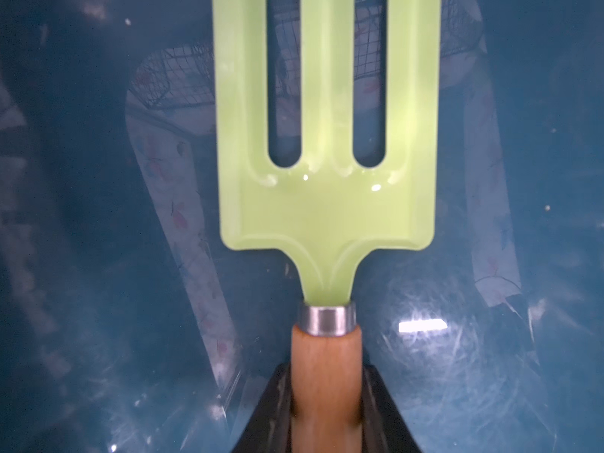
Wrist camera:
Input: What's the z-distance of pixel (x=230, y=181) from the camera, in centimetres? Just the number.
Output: 8.4
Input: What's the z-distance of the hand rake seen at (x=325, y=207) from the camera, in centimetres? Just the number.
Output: 8.2
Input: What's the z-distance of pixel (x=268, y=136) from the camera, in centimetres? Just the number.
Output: 8.6
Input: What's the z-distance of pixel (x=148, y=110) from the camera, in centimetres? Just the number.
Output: 8.7
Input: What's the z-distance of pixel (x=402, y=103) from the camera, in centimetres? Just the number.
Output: 7.8
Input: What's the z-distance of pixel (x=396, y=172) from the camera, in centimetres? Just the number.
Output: 7.9
